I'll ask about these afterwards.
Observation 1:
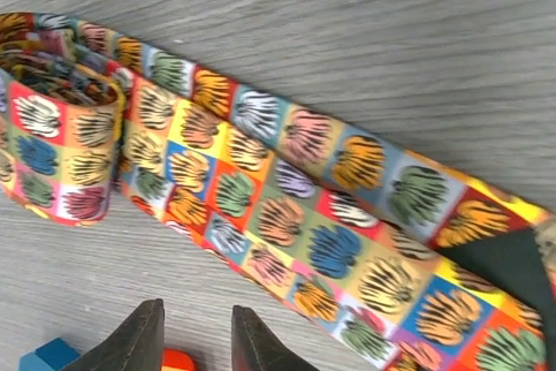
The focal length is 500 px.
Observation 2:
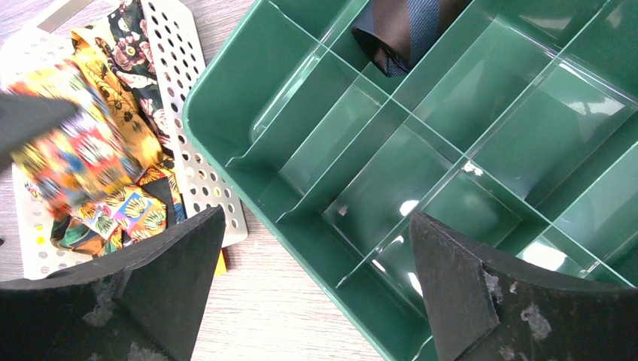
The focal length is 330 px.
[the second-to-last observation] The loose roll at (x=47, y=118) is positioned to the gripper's left.
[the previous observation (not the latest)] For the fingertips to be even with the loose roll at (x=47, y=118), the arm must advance 7.8 cm.
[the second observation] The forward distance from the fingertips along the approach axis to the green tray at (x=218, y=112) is 14.2 cm.
